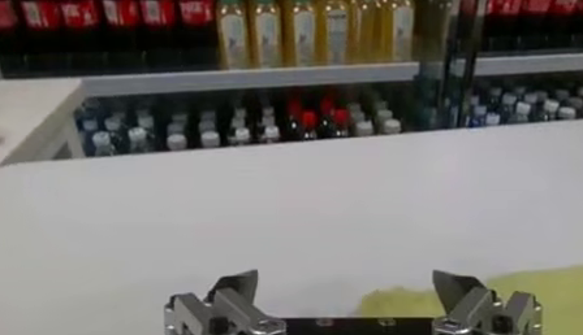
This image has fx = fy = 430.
Check whether the distance from the camera to the point at 83,322 is below 500 millimetres. yes
Check whether the distance from the camera to the point at 111,183 is below 200 millimetres. no
Check whether the distance from the camera to the point at 130,330 is below 120 millimetres. no
Check whether the distance from the camera to the point at 523,95 is below 600 millimetres. no
Check whether the distance from the camera to the point at 437,221 is below 200 millimetres. no
Check whether the distance from the camera to the point at 115,259 is below 200 millimetres. no
Along the viewing direction, how far away is the point at 547,21? I need it in mm. Roughly is fine. Depth: 963 millimetres.
